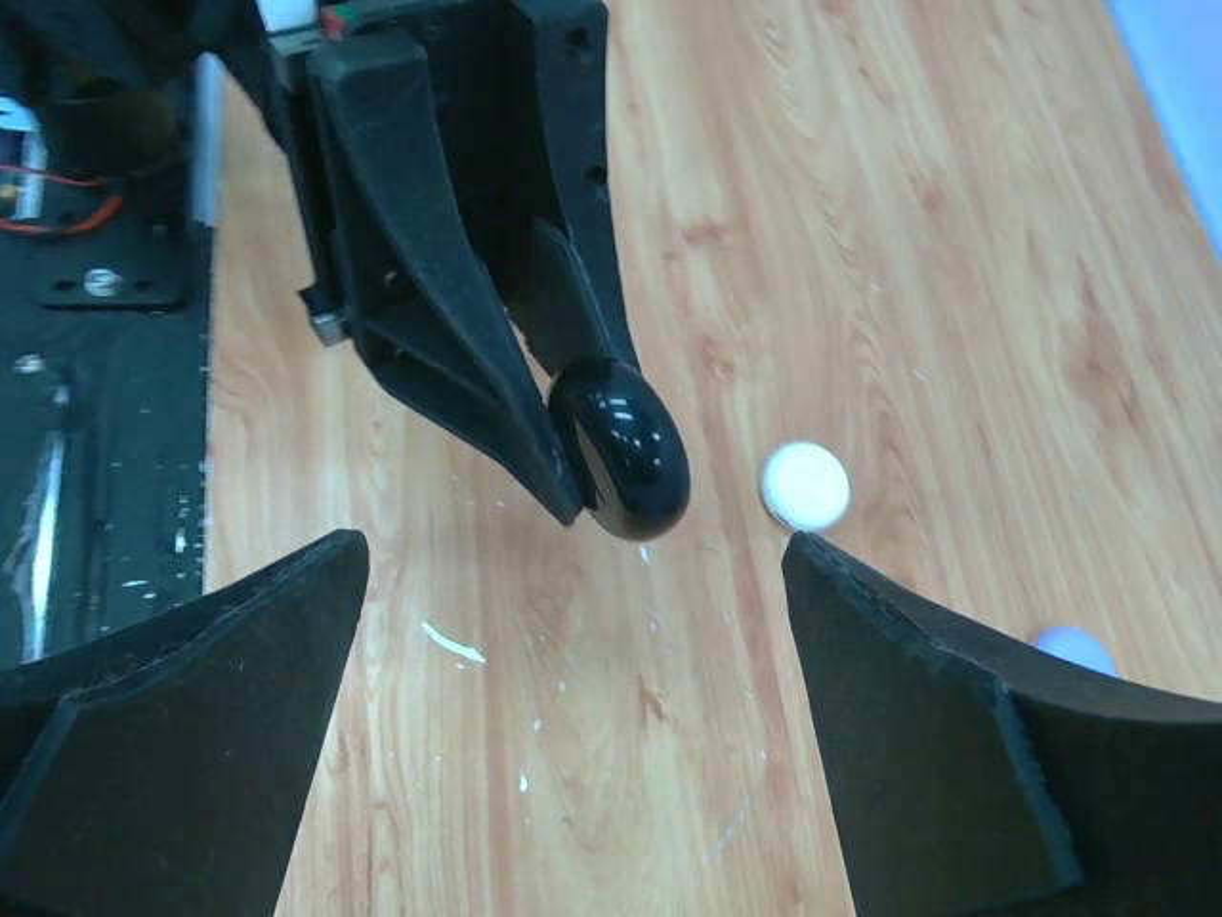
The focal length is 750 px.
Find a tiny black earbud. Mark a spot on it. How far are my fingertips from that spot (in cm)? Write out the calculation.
Where the fingertips would meet: pixel (573, 551), depth ≈ 14.9 cm
Tiny black earbud: pixel (617, 430), depth ≈ 17.8 cm
Ahead = object depth − fingertip depth = 17.8 − 14.9 = 2.9 cm
Right of the fingertips ≈ 0.9 cm
Down from the fingertips ≈ -2.5 cm
Straight-line distance = √(ahead² + right² + down²) = √(2.9² + 0.9² + (-2.5)²) = 3.9 cm
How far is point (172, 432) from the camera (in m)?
0.36
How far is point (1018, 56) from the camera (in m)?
0.60
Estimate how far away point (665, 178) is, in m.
0.48
